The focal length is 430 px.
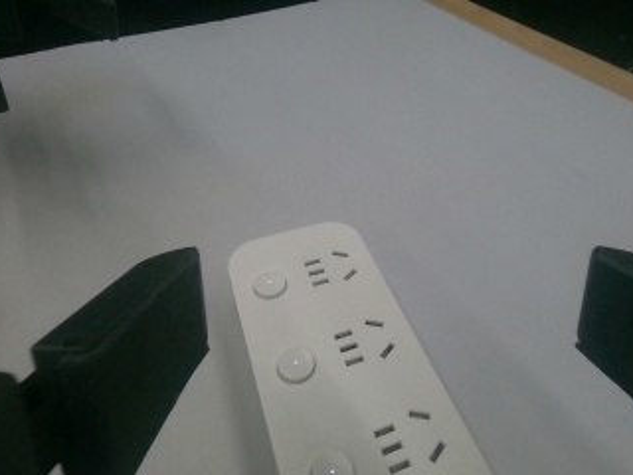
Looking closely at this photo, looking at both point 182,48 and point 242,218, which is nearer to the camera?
point 242,218

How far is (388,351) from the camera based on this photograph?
0.175 m

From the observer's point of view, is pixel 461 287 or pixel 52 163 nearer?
pixel 461 287

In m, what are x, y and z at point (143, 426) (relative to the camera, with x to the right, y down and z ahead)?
(-0.027, 0.030, 0.070)

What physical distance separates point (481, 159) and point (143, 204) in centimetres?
23.9

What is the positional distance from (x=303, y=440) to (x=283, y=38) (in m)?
0.427

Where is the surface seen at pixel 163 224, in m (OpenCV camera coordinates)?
(-0.095, -0.008, 0.275)

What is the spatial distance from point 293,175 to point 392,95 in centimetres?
13.7

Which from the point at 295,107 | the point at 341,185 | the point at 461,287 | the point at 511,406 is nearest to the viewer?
the point at 511,406

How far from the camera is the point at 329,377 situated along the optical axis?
16.8 centimetres

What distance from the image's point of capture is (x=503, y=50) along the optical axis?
437 millimetres

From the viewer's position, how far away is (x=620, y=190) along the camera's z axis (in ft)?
0.932

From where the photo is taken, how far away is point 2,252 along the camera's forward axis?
26.1 centimetres

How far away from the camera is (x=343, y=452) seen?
0.149 metres

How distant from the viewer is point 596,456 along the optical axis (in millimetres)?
173

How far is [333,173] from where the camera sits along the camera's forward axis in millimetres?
306

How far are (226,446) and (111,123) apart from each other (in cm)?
27.7
